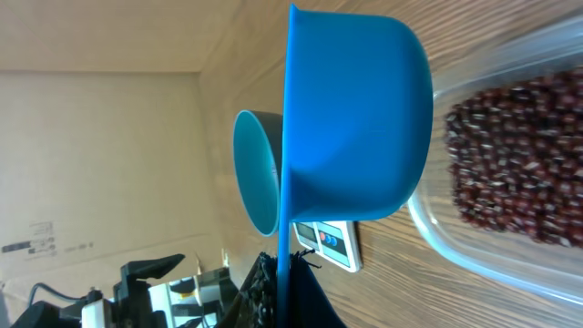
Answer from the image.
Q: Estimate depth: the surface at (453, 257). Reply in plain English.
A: Depth: 25.8 cm.
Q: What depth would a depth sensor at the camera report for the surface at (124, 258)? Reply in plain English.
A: It's 105.1 cm away.
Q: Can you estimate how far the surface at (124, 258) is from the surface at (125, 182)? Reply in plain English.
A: My estimate is 27.2 cm.
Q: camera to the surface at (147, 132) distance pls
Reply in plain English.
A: 107.4 cm or so.
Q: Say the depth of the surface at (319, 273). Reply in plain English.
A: I'd estimate 49.0 cm.
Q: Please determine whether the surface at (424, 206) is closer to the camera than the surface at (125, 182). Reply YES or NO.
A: YES.
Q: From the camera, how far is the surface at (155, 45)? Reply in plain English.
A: Somewhere near 85.1 cm.
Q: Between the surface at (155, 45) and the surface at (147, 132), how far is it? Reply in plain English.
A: Approximately 34.6 cm.
